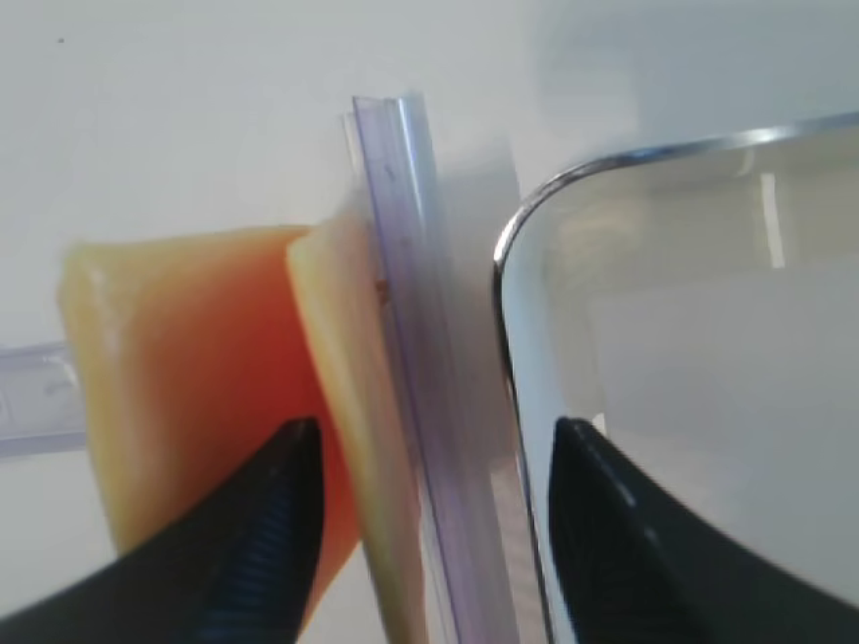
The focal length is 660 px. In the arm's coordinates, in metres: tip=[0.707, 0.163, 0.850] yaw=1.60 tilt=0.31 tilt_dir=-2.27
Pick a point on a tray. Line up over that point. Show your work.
Tray: pixel (518, 349)
Going straight down, the gripper lands at: (436, 444)
Offset right in the picture ≈ 0.009 m
Offset up in the picture ≈ 0.003 m
Picture right, in the arm's axes = (cos(yaw), sin(yaw)) = (cos(1.60), sin(1.60)) = (-0.029, 1.000)
Picture up, in the arm's axes = (-sin(yaw), cos(yaw)) = (-1.000, -0.029)
Move = offset right · picture right + offset up · picture up = 0.009 · (-0.029, 1.000) + 0.003 · (-1.000, -0.029) = (-0.003, 0.009) m
Target = tip + move = (0.707, 0.163) + (-0.003, 0.009) = (0.704, 0.172) m
Length of the move = √((-0.003)² + 0.009²) = 0.009 m
Lined up already (within 0.02 m)? 0.009 < 0.02, so yes
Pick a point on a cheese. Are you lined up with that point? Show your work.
Cheese: pixel (203, 443)
Going straight down, the gripper lands at: (436, 444)
Offset right in the picture ≈ -0.035 m
Offset up in the picture ≈ 0.006 m
Picture right, in the arm's axes = (cos(yaw), sin(yaw)) = (cos(1.60), sin(1.60)) = (-0.029, 1.000)
Picture up, in the arm's axes = (-sin(yaw), cos(yaw)) = (-1.000, -0.029)
Move = offset right · picture right + offset up · picture up = -0.035 · (-0.029, 1.000) + 0.006 · (-1.000, -0.029) = (-0.005, -0.035) m
Target = tip + move = (0.707, 0.163) + (-0.005, -0.035) = (0.702, 0.128) m
Length of the move = √((-0.005)² + (-0.035)²) = 0.035 m
Lined up (within 0.02 m)? 0.035 ≥ 0.02, so no
